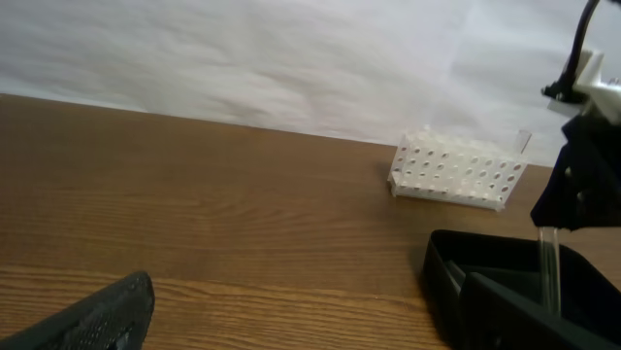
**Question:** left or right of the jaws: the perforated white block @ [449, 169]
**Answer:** Right.

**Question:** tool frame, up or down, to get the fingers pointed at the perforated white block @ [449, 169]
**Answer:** Down.

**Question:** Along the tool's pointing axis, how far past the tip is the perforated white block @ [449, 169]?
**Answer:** 36.2 centimetres.

